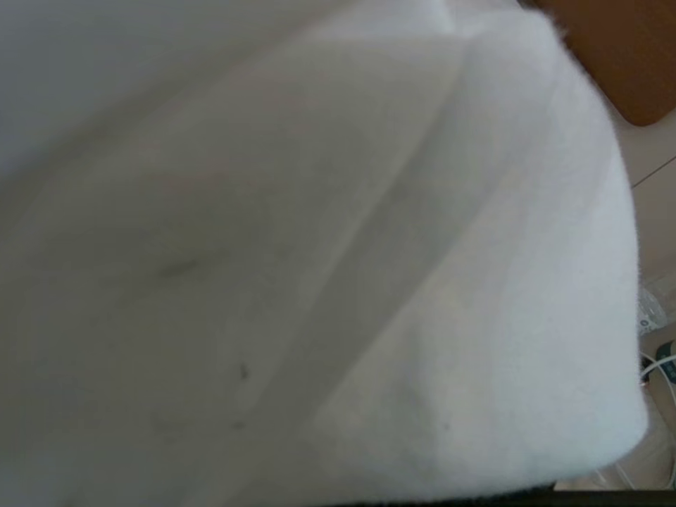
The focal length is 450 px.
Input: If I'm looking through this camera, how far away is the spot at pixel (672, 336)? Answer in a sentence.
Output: Its depth is about 75.3 cm.
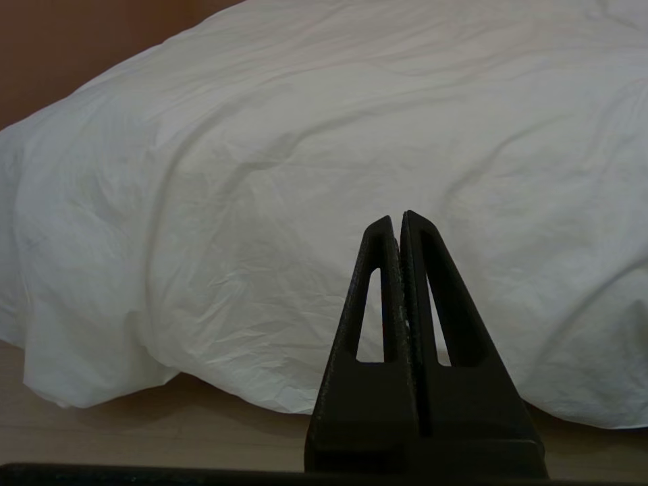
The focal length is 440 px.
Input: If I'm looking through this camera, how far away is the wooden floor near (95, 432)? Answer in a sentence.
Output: Its depth is about 89.2 cm.
